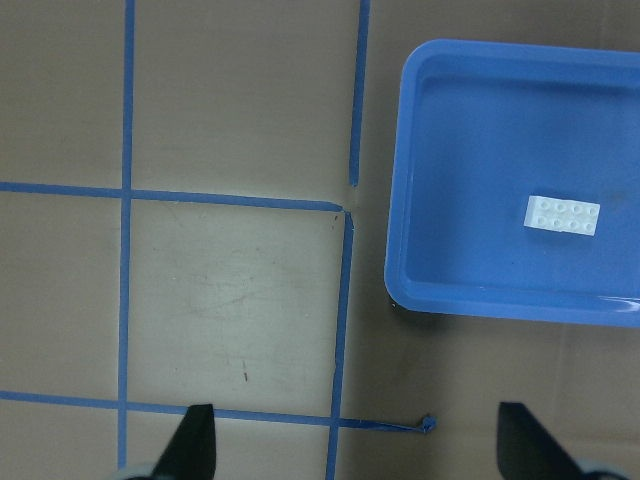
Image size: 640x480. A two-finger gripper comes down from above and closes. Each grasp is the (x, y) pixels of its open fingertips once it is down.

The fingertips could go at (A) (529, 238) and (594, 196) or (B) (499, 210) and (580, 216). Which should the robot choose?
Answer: A

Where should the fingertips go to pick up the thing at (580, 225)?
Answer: [[553, 240], [562, 189]]

